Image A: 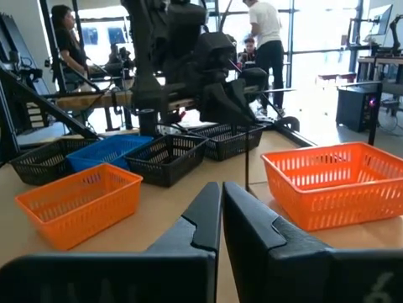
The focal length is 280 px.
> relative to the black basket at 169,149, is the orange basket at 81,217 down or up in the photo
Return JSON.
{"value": "down"}
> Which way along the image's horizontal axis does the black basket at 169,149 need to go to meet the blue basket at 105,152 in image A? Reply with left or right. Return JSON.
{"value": "left"}
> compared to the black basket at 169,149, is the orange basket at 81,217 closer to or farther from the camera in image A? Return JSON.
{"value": "closer"}
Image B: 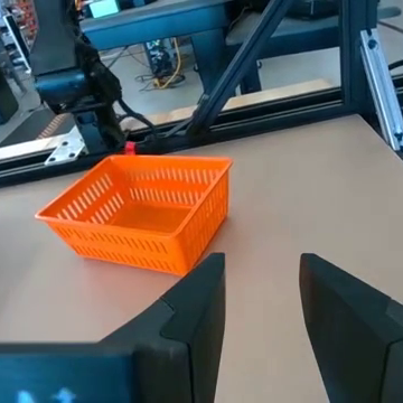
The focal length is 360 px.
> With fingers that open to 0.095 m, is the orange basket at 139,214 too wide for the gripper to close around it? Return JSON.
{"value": true}
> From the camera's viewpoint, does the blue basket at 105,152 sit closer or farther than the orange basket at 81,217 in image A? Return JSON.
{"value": "farther"}
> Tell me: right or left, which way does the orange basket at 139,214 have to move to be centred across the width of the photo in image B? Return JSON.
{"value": "right"}
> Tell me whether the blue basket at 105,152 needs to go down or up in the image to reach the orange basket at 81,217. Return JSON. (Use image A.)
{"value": "down"}
